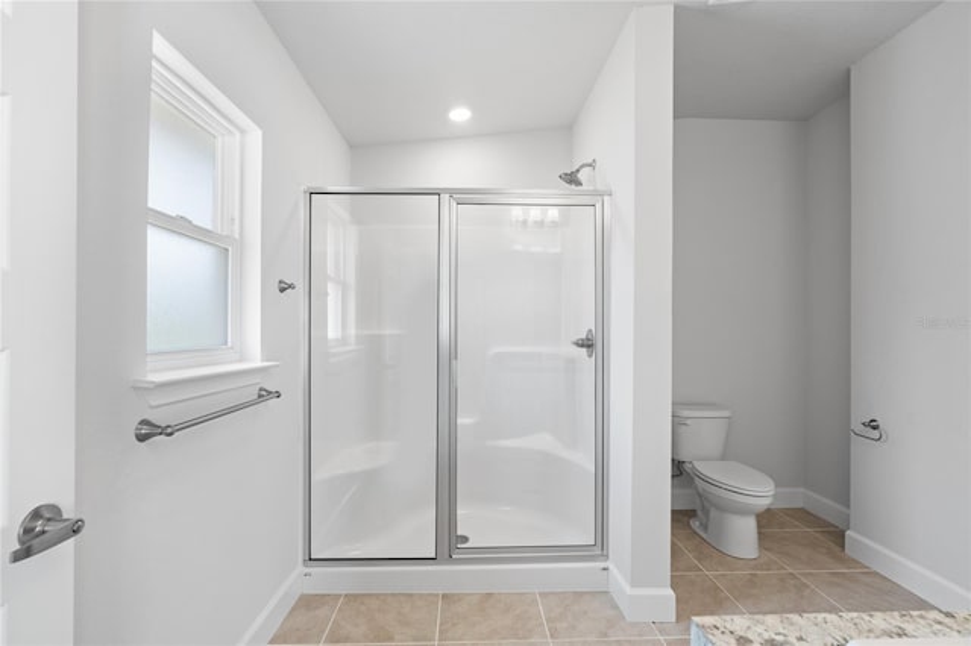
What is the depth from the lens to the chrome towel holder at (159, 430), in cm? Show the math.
Edges: (133, 433), (282, 393)
Real size across the view ≈ 36.4 cm
Size in the image = √((282 - 133)² + (433 - 393)²) = 154 px
Focal length ≈ 490 px
Depth = focal length × real size / size in the image = 490 × 36.4 / 154 = 115.8 cm
